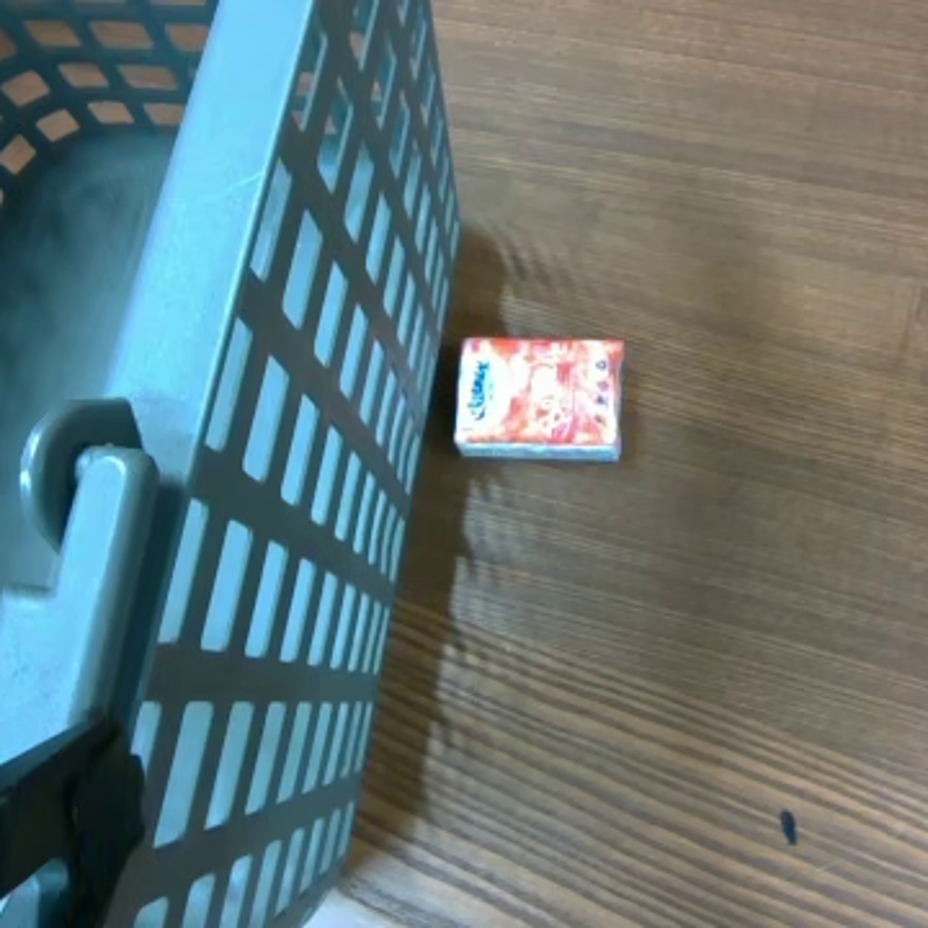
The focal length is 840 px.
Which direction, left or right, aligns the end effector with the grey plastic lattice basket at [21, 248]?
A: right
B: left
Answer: B
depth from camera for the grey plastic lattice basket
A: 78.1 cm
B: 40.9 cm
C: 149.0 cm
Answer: B
